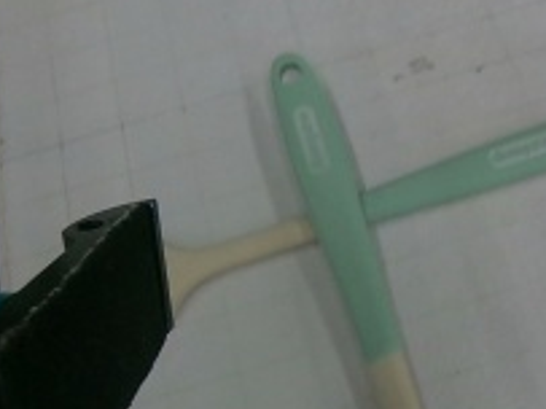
What distance is there between the spatula seen at x=342, y=213 and the spot at x=493, y=364? (in cm) Digits only. Answer null if you can't see it.
6.6
